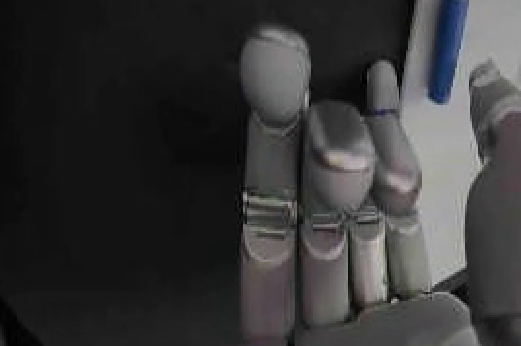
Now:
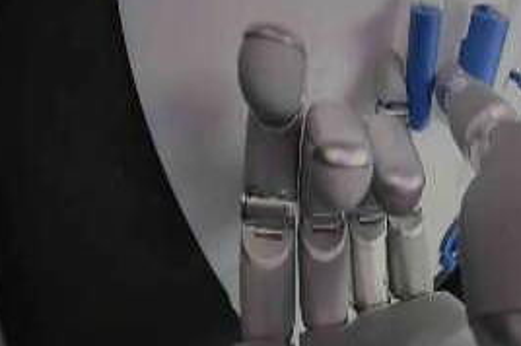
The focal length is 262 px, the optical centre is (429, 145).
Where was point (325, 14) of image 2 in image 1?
[514, 1]
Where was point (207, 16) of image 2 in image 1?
out of view
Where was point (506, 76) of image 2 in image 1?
out of view
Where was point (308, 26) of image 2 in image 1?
[505, 4]
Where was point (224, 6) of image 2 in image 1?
out of view
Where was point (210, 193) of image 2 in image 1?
[421, 90]
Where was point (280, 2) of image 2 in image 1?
out of view
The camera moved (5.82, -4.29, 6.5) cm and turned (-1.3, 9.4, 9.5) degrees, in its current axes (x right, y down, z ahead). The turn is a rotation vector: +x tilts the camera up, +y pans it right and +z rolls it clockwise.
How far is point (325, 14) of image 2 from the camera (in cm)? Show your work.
Match in image 1: (514, 1)
Lens distortion: too large to triangulate
Depth by eye ≈ 9.7 cm
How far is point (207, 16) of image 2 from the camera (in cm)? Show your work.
Match in image 1: out of view, so can't triangulate
Depth by eye ≈ 6.3 cm
